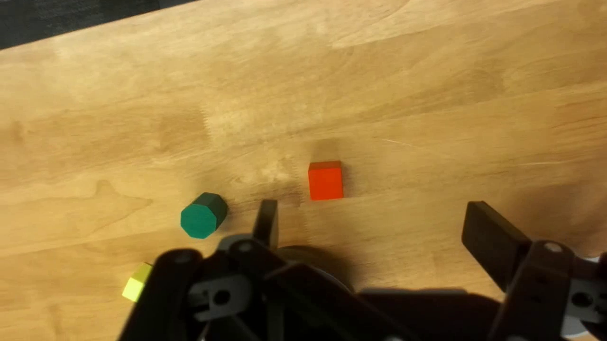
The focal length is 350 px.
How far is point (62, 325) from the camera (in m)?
0.46
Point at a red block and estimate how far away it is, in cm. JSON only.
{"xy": [326, 180], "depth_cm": 34.0}
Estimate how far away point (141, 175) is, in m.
0.39
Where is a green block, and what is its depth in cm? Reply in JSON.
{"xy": [199, 219], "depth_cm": 35.3}
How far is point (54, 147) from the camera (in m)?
0.39
